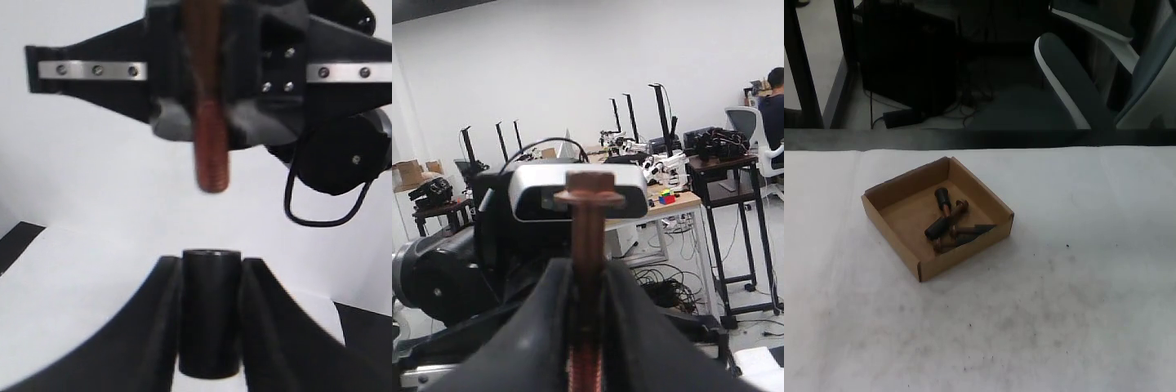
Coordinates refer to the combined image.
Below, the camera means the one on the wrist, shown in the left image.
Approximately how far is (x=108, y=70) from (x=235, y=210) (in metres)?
0.579

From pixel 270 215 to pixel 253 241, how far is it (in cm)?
6.6

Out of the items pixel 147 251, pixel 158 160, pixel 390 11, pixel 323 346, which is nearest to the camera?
pixel 323 346

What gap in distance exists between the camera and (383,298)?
768 mm

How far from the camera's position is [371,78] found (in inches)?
5.58

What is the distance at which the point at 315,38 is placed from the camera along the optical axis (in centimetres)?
14.0

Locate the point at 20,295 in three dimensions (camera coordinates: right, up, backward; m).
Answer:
(-0.261, -0.149, -0.622)

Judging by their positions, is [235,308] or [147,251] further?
[147,251]

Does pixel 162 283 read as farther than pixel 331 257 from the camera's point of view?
No

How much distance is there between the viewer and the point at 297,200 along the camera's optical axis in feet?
2.264

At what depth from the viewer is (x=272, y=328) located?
81mm

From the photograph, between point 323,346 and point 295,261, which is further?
point 295,261

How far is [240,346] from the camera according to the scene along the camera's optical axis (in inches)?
4.24

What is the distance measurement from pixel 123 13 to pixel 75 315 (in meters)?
0.448

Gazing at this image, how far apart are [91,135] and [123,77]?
21.86 inches

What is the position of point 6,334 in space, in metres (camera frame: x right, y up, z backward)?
(-0.253, -0.184, -0.558)

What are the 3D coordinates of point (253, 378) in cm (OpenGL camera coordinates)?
(1.3, -4.2, -9.5)

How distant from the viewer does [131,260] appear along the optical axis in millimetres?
753

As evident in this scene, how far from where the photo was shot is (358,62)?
5.59 inches

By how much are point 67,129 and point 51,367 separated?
665mm

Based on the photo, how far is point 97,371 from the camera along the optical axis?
6.5 cm

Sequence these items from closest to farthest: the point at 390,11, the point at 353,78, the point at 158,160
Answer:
1. the point at 353,78
2. the point at 390,11
3. the point at 158,160

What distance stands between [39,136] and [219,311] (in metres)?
0.668
